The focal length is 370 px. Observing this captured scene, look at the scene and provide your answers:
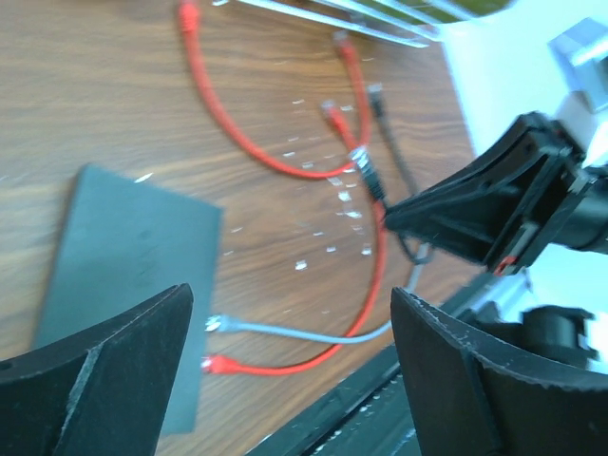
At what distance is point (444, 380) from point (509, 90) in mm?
775

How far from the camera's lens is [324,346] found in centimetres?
36.4

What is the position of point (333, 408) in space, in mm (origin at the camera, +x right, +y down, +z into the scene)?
(23, 173, 361)

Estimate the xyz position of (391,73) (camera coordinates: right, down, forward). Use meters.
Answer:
(0.124, -0.238, 0.558)

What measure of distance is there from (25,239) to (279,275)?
0.19 metres

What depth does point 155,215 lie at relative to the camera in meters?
0.25

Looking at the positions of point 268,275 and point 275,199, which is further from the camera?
point 275,199

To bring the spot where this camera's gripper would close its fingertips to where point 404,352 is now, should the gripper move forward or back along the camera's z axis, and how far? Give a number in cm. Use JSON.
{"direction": "back", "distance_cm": 2.4}

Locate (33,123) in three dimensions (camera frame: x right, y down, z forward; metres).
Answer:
(-0.178, -0.069, 0.235)

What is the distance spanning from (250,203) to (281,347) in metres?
0.13

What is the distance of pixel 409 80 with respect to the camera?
592 mm

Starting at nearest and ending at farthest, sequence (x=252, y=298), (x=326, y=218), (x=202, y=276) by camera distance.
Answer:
(x=202, y=276) → (x=252, y=298) → (x=326, y=218)

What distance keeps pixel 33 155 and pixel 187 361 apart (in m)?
0.17

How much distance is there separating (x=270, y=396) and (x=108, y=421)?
0.815 ft

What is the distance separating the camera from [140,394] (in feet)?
0.33

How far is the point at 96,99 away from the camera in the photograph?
0.866 ft

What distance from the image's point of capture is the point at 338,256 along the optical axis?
0.40m

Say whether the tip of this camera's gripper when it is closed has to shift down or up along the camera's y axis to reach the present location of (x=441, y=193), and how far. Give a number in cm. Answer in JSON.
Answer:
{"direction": "up", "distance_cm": 5.2}

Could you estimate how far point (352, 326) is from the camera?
39.6cm

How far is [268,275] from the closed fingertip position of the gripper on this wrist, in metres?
0.19

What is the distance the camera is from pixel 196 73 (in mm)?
324

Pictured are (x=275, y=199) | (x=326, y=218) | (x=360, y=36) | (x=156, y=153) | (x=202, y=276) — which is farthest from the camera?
(x=360, y=36)

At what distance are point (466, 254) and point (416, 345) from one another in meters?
0.19

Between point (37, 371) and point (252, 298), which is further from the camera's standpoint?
point (252, 298)

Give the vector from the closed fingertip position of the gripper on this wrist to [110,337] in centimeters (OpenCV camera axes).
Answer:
(-4.0, 0.1, -6.0)

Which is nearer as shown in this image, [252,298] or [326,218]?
[252,298]

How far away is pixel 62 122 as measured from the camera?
246 millimetres
